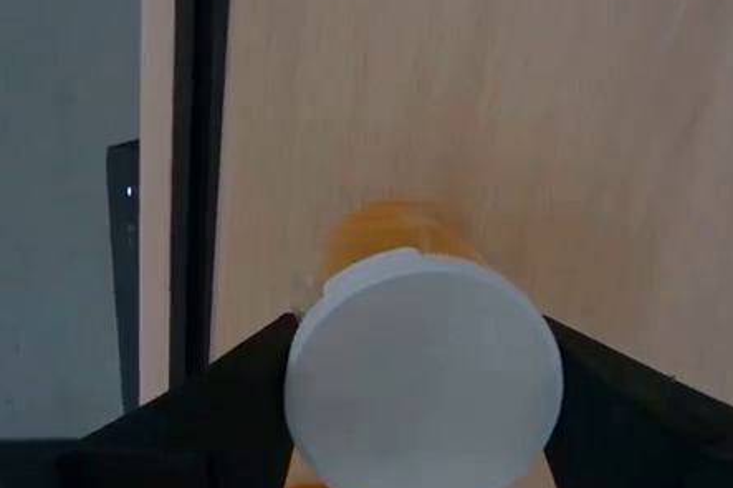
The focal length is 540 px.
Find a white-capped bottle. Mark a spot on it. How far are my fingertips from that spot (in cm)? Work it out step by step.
Where the fingertips would meet: pixel (422, 343), depth ≈ 11.0 cm
White-capped bottle: pixel (424, 382), depth ≈ 8.2 cm
Forward = object depth − fingertip depth = 8.2 − 11.0 = -2.8 cm
Right of the fingertips ≈ -0.2 cm
Down from the fingertips ≈ 0.1 cm
Total distance = √(forward² + right² + down²) = √((-2.8)² + (-0.2)² + 0.1²) = 2.8 cm
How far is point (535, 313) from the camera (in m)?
0.08
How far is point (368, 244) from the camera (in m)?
0.13
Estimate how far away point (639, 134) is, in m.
0.13
